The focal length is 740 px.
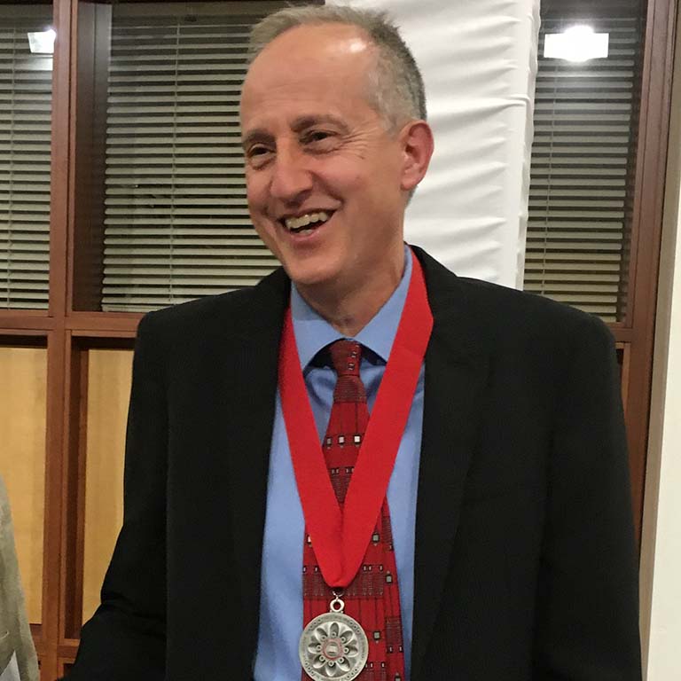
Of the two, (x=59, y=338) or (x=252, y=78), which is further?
(x=59, y=338)

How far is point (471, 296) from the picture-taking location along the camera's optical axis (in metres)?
1.06

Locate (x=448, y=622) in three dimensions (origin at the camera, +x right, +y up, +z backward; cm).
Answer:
(14, -36, -94)

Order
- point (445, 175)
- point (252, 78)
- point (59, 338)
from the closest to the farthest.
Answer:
point (252, 78) < point (445, 175) < point (59, 338)

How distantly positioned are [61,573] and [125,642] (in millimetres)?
1393

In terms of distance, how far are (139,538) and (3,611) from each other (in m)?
0.28

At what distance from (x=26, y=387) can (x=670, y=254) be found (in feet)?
6.60

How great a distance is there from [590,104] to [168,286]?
4.87ft

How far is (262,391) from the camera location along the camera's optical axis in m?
1.05

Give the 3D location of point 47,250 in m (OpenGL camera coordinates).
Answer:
(-1.00, 0.31, -2.54)

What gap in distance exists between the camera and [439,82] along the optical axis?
4.75ft

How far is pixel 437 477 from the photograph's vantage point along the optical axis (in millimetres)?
947

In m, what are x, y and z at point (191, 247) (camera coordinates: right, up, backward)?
(-0.51, 0.31, -2.53)

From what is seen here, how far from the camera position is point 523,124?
55.7 inches

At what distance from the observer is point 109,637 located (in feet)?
3.50

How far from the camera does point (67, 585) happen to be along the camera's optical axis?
235 cm

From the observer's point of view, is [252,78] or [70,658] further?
[70,658]

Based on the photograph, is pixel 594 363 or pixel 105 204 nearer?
pixel 594 363

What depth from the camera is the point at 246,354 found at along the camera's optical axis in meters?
1.07

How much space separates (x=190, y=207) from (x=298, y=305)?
5.07 feet

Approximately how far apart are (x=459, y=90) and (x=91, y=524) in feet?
6.00

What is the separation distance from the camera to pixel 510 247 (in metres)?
1.42

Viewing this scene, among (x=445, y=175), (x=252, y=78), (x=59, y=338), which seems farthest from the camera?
(x=59, y=338)
